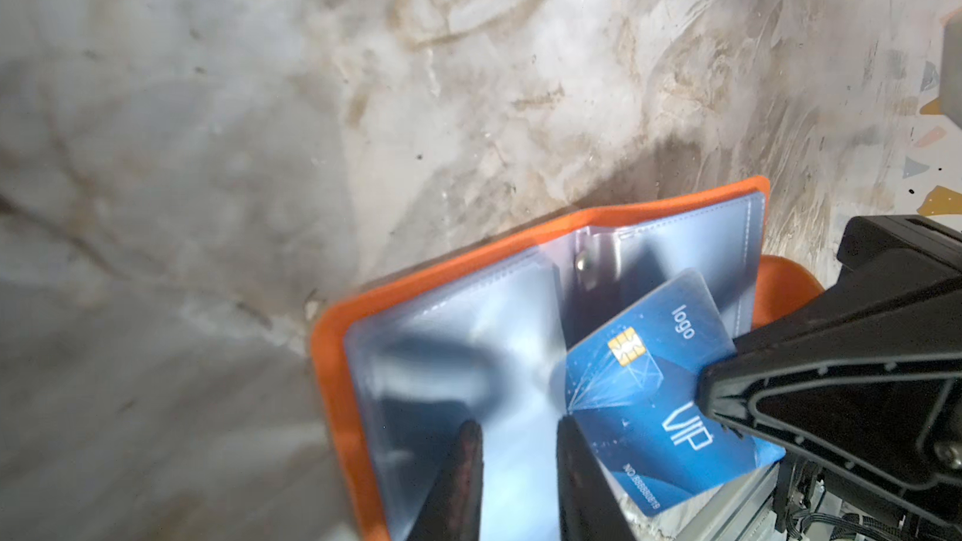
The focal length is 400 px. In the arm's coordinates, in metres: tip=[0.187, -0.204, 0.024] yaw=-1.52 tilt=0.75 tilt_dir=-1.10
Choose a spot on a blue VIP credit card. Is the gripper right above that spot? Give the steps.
Blue VIP credit card: at (639, 398)
Where the gripper would land: (491, 426)
Offset right in the picture ≈ 0.045 m
Offset up in the picture ≈ -0.005 m (measured parallel to the ground, though from here the point appears above the landing spot)
Picture right, in the arm's axes = (cos(yaw), sin(yaw)) = (cos(-1.52), sin(-1.52)) = (0.051, -0.999)
Picture up, in the arm's axes = (-sin(yaw), cos(yaw)) = (0.999, 0.051)
Move = offset right × picture right + offset up × picture up = 0.045 × (0.051, -0.999) + (-0.005) × (0.999, 0.051) = (-0.003, -0.045) m
Goal = tip + move = (0.187, -0.204) + (-0.003, -0.045) = (0.184, -0.249) m
Length of the move = √((-0.003)² + (-0.045)²) = 0.045 m
Lined up (within 0.02 m)? 0.045 ≥ 0.02, so no
